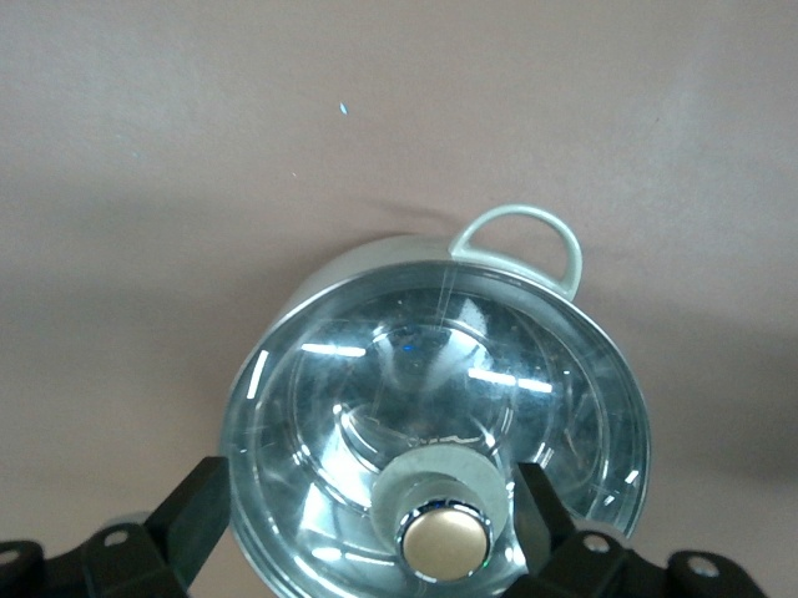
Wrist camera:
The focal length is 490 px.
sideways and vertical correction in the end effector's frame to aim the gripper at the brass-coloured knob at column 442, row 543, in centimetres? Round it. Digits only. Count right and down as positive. [3, 5]
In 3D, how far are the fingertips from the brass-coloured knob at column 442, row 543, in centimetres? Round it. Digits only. 7
